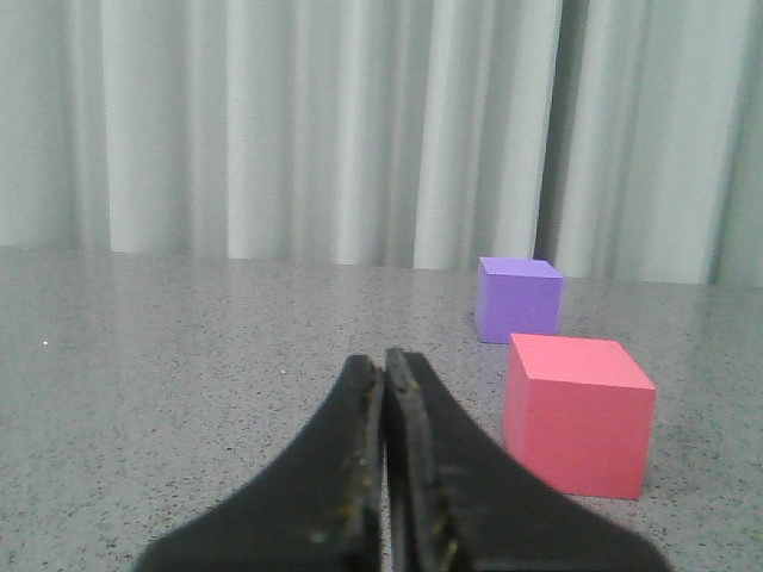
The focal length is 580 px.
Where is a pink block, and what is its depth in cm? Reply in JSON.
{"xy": [578, 410], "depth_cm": 28.5}
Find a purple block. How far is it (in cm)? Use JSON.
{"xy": [518, 288], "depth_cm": 47.7}
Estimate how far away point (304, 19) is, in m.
0.687
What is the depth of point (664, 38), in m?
0.672
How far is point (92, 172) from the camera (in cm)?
72.3
